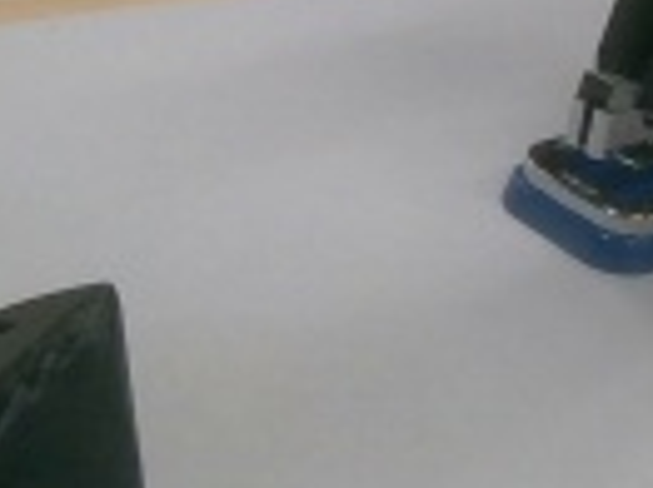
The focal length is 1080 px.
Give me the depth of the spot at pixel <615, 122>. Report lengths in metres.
0.295
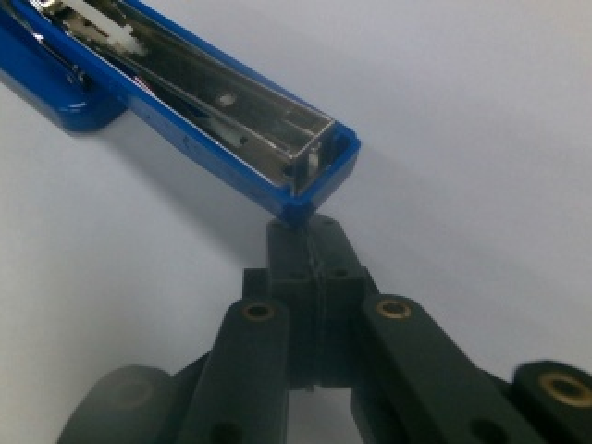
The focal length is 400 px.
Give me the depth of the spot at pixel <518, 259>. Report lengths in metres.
0.124
